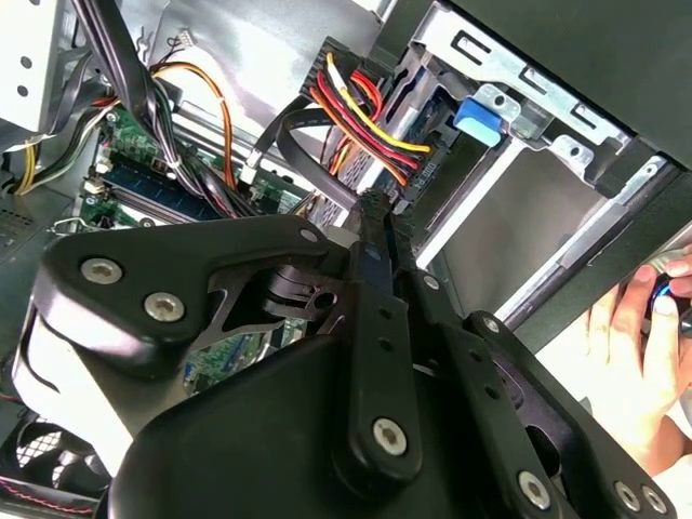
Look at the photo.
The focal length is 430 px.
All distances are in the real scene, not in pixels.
Can you estimate how far the point at (423,332) is from the point at (347,502)? Round it.
Answer: about 5 cm
How far away from the viewer does the point at (423,332) sit? Round it.
Answer: about 11 cm
Determine whether the point at (67,242) is positioned at a distance of less than 6 cm from the camera. Yes or no?
Answer: no
Which is closer to where the photo was taken from, the point at (533,373) or the point at (347,502)?
Answer: the point at (347,502)
For this image, is the camera closer to the point at (356,422) or not, when compared with the point at (204,239)? Yes or no?
Answer: yes
Please report the distance between the lens and the point at (455,498). Round it.
Answer: about 7 cm
Between the point at (455,498) and the point at (204,239), how far is it? Round it.
Answer: about 7 cm
